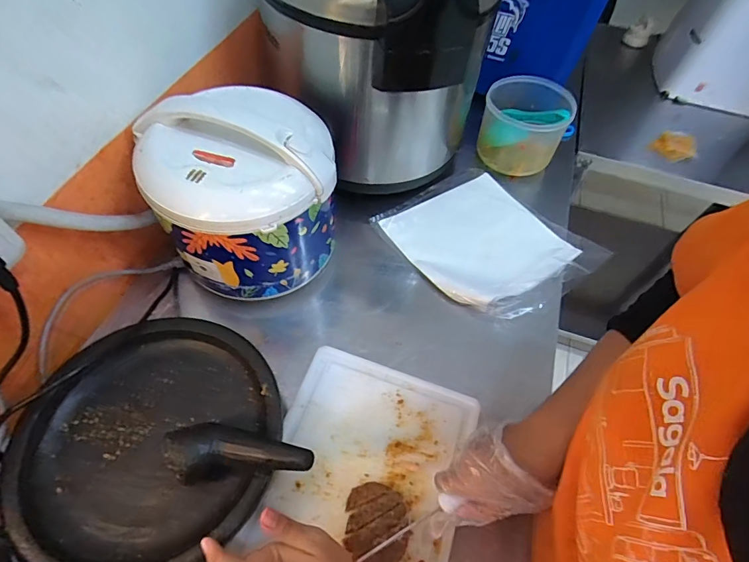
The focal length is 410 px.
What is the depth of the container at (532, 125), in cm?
81.8
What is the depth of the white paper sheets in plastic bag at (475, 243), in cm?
73.7
